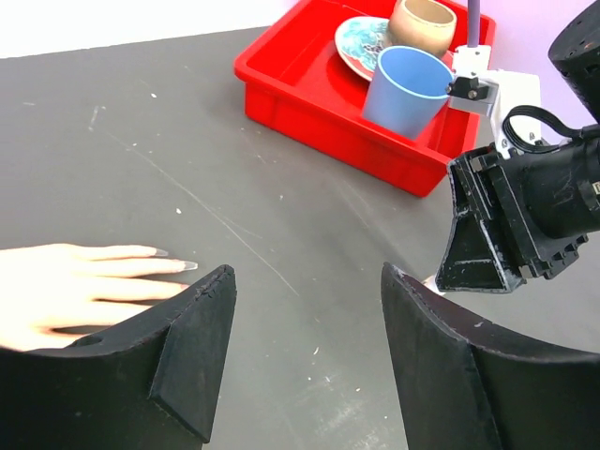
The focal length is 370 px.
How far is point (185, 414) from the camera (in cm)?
9.2
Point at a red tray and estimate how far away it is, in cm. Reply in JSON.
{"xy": [303, 93], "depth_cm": 40.9}
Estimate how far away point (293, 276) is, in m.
0.370
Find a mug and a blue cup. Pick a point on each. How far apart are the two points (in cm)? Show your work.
Mug: at (422, 23), depth ≈ 52.4 cm
Blue cup: at (407, 94), depth ≈ 36.3 cm
Difference across the image ≈ 17.5 cm
Depth difference = 52.4 - 36.3 = 16.1 cm
Total distance = √(difference across the image² + depth difference²) = √(17.5² + 16.1²) = 23.8 cm
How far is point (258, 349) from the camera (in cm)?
32.3
